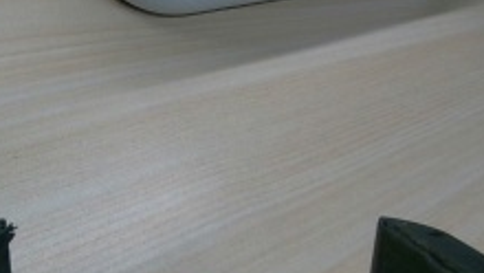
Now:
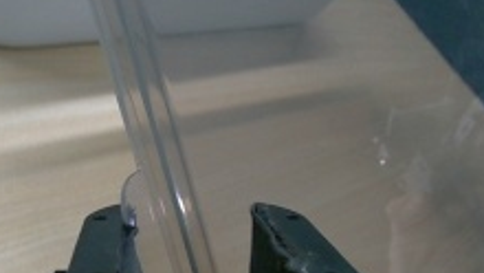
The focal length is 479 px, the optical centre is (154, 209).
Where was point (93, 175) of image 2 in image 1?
[279, 143]
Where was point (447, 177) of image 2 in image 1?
out of view
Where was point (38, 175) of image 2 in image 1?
[228, 147]
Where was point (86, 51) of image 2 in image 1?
[247, 14]
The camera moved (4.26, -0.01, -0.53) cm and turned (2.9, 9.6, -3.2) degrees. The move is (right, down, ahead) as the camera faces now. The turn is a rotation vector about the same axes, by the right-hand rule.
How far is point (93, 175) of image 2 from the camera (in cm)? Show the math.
Match in image 1: (279, 143)
Lens distortion: small
Without the rotation = (279, 143) rotated by (-2.9, -9.6, 3.2) degrees = (198, 174)
Shift in x = 198 - 93 = 105 px
Pixels from centre = 198 - 154 = 44 px
Depth = (focal length * move right - pixels from centre * move ahead) / shift = (479 * 4.26 - 44 * (-0.53)) / 105 = (2040.54 - (-23.32)) / 105 = 2063.86 / 105 = 19.7 cm
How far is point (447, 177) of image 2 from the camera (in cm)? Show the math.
Match in image 1: out of view, so can't triangulate
Depth by eye ~ 23.8 cm
